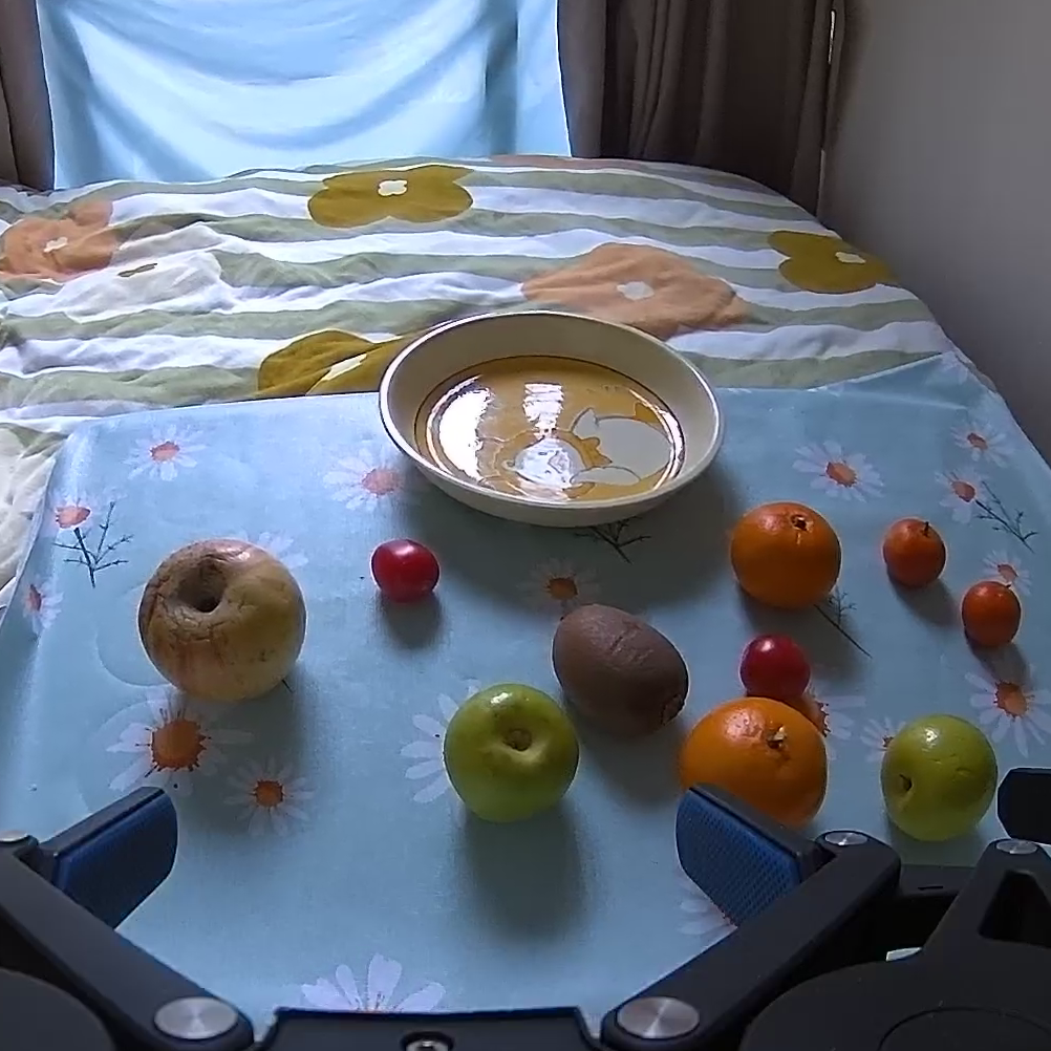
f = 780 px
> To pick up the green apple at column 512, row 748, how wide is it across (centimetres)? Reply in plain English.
Edge to edge, the green apple at column 512, row 748 spans 5.0 centimetres.
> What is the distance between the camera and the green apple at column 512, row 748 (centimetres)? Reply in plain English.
From the lens, the green apple at column 512, row 748 is about 28.0 centimetres away.
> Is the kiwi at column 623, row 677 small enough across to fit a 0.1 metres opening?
Yes
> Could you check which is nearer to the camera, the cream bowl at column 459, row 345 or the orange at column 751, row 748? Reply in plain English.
The nearer to the camera, of the cream bowl at column 459, row 345 and the orange at column 751, row 748, is the orange.
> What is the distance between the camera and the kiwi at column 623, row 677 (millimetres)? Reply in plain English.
The kiwi at column 623, row 677 has a depth from the camera of 311 millimetres.
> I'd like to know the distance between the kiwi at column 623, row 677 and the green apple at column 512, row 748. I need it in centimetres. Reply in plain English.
The distance from the kiwi at column 623, row 677 to the green apple at column 512, row 748 is 6.3 centimetres.
